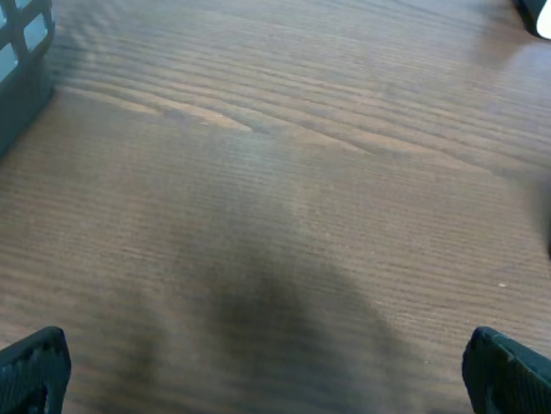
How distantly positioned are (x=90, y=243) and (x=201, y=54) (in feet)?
0.566

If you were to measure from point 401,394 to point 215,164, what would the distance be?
0.151 meters

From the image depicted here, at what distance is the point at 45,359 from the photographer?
0.085m

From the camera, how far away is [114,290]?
18.2 cm

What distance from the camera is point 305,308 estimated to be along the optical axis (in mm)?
191

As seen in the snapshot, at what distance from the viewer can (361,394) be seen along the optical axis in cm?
17.1

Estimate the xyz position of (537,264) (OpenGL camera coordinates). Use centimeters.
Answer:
(14.5, -3.2, -22.7)

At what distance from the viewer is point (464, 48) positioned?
36.2cm

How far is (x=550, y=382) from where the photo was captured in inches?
2.73

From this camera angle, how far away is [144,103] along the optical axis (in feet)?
0.850

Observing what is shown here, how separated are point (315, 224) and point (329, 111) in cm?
9.7

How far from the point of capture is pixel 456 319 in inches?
7.83

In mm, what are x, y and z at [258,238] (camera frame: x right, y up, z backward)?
(-9, -16, -210)

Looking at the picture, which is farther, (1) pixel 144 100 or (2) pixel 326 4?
(2) pixel 326 4

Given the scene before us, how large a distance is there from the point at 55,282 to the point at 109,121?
10.8 centimetres

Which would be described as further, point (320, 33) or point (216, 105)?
point (320, 33)

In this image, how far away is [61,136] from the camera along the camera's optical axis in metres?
0.232

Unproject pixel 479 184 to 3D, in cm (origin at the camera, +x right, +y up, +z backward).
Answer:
(12.8, 1.4, -25.8)

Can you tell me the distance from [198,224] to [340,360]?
9.5 centimetres

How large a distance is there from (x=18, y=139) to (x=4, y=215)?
0.054m

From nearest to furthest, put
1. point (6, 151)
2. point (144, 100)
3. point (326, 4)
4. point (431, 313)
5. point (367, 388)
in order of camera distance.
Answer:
point (367, 388)
point (431, 313)
point (6, 151)
point (144, 100)
point (326, 4)

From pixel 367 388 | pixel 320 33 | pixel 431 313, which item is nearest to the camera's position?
pixel 367 388

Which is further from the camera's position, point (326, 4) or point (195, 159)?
point (326, 4)
